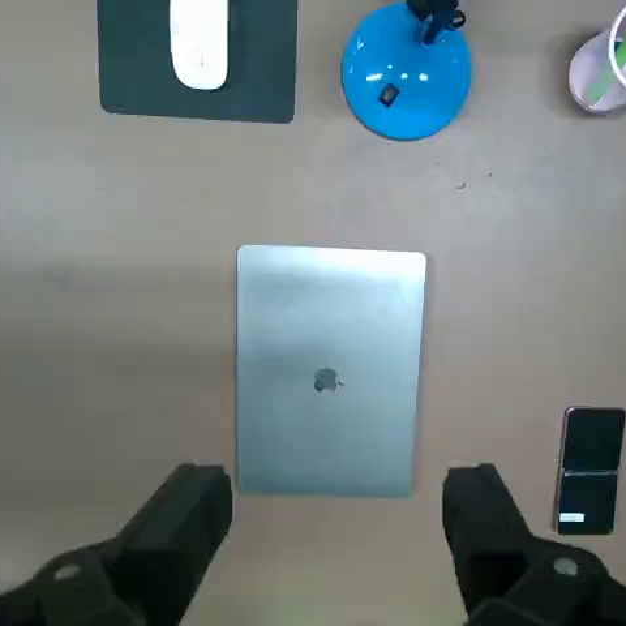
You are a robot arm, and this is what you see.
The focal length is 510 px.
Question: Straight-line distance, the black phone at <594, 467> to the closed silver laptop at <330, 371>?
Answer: about 350 mm

